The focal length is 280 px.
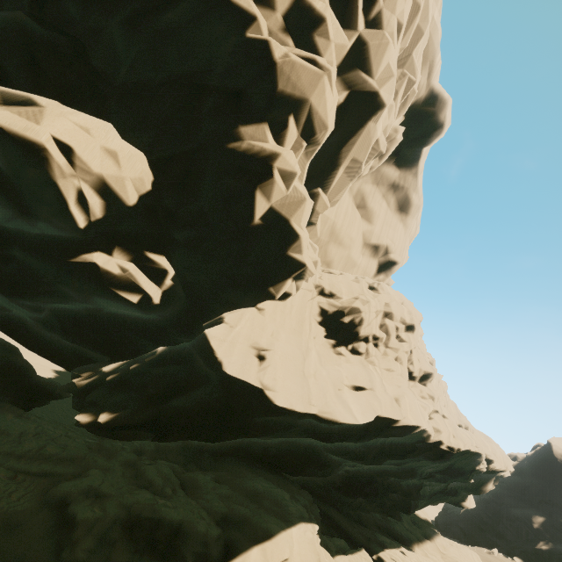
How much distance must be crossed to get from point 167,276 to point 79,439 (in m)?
8.79

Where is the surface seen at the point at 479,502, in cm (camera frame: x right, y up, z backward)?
(3829, -4268, -5409)

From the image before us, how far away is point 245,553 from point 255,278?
9.86 m

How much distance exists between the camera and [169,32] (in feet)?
35.5

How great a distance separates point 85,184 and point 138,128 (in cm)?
377

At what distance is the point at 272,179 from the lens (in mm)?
11438

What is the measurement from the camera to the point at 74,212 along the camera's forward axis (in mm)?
8969

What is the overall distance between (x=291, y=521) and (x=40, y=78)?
18.8 m

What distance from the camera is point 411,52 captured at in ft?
58.0

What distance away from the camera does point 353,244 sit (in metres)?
23.5

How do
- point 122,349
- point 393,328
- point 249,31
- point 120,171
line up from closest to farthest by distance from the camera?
1. point 120,171
2. point 249,31
3. point 122,349
4. point 393,328

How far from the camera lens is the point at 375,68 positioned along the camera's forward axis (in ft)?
45.5

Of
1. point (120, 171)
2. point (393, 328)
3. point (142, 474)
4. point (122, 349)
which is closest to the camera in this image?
point (120, 171)

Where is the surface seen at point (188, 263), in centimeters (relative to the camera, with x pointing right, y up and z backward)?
(-428, 79, -1299)

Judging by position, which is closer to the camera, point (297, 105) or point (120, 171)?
point (120, 171)

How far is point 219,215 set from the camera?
11922 mm

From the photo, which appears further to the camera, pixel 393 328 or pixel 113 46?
pixel 393 328

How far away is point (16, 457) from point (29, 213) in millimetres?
8518

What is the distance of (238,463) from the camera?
1603 centimetres

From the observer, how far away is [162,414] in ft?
26.9

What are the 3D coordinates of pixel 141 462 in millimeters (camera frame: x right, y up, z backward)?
(-6323, -8238, -12766)

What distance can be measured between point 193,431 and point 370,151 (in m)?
17.9

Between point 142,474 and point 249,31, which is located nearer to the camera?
point 249,31
